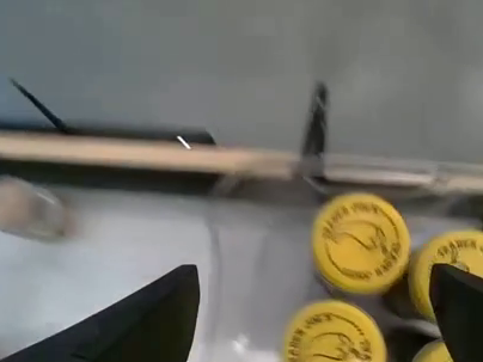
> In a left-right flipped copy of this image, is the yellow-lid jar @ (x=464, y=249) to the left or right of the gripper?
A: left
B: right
A: left
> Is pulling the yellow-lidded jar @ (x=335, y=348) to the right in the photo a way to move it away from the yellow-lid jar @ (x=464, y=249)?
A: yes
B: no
B: no
